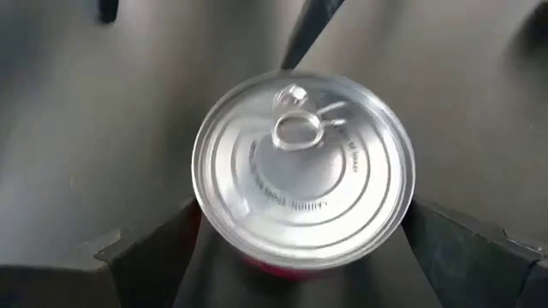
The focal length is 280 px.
<question>On the wrist camera, does the arm need to shift up or down to be pointed dead at the round tin near 303,158?</question>
<answer>up</answer>
